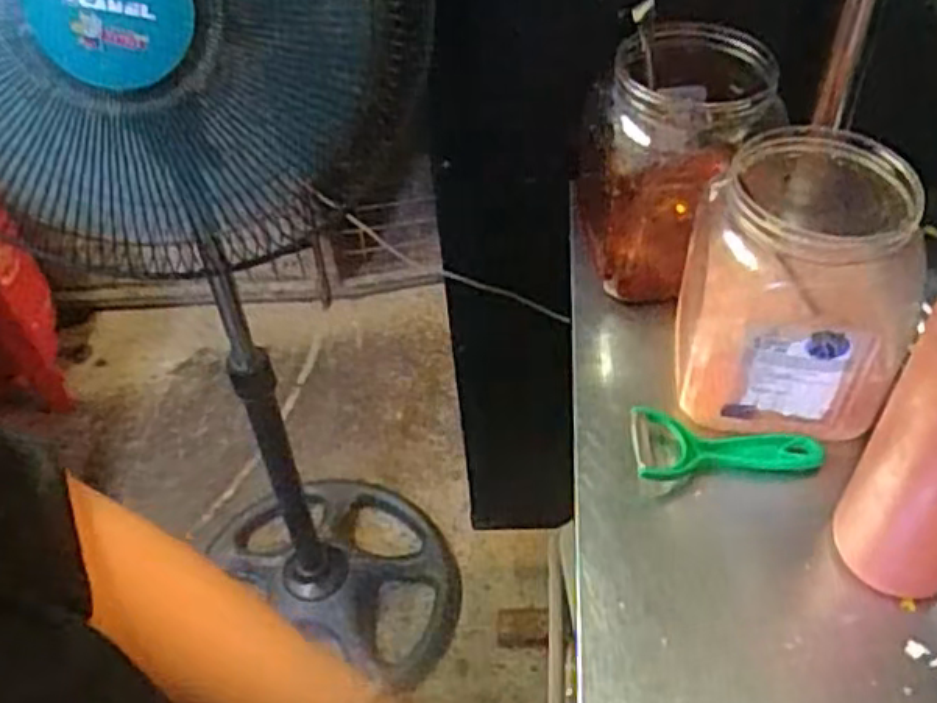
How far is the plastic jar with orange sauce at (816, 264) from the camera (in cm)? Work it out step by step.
Edges: (804, 126), (804, 436)
Physical span ≈ 21.4 cm
Apparent span = 436 - 126 = 310 px
Focal length ≈ 910 px
Depth = focal length × physical span / apparent span = 910 × 21.4 / 310 = 62.8 cm
